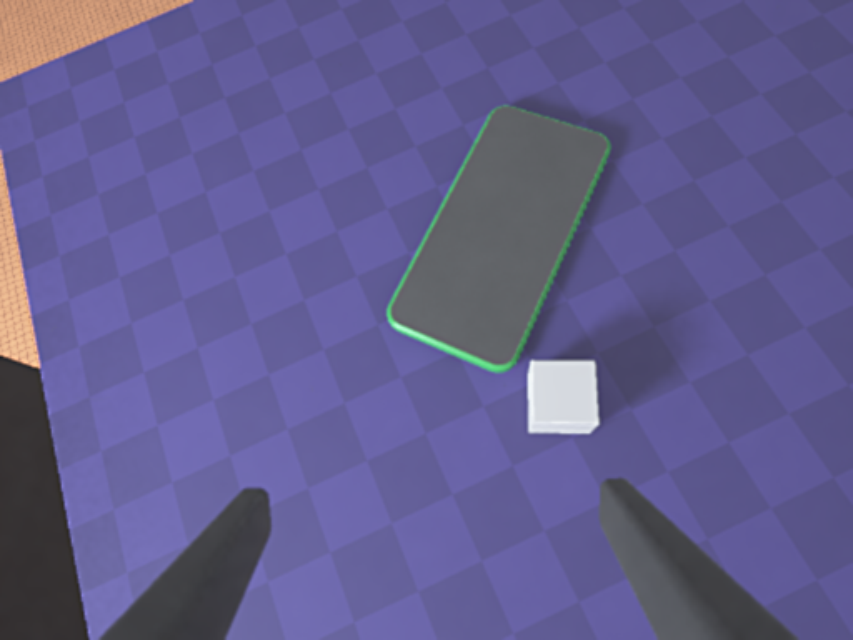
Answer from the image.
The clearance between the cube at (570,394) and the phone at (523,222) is 8 millimeters.
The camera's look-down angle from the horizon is 69°.
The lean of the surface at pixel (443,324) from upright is 90°.
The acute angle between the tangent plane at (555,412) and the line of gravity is 89°.
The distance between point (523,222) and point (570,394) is 102 millimeters.
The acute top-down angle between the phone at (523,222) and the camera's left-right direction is 64°.
